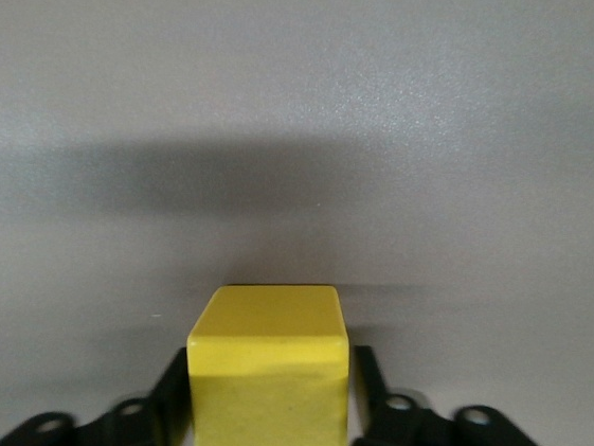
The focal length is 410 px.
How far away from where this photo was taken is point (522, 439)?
9.6 cm

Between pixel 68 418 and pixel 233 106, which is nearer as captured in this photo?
pixel 68 418

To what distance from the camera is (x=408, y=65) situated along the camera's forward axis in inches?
5.91

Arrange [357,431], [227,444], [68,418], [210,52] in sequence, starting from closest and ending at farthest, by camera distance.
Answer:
[68,418], [227,444], [210,52], [357,431]

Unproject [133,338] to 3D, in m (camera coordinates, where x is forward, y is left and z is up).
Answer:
(0.172, 0.068, -0.048)

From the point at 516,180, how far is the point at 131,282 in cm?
15.8

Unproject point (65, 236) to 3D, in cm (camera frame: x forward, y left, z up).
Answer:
(16.5, 9.3, -0.5)

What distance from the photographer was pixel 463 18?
14.7 centimetres

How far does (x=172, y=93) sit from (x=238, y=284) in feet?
0.258

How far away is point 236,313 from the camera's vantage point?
0.468ft

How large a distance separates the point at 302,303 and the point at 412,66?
9.7cm

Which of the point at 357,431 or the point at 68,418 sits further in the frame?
the point at 357,431

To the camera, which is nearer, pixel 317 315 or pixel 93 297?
pixel 317 315

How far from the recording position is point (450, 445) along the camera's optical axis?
0.103m

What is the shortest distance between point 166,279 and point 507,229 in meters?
0.138

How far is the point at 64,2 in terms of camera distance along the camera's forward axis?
149 millimetres

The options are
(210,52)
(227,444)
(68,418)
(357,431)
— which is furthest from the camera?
(357,431)

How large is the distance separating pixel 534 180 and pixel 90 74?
175 mm

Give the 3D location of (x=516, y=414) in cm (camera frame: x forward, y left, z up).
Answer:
(17.5, -9.4, -8.2)

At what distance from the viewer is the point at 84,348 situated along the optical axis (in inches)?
6.82

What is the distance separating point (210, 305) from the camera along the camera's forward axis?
5.86 inches

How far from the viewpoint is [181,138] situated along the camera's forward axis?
0.157 meters

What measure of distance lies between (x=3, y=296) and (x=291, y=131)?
0.136 meters
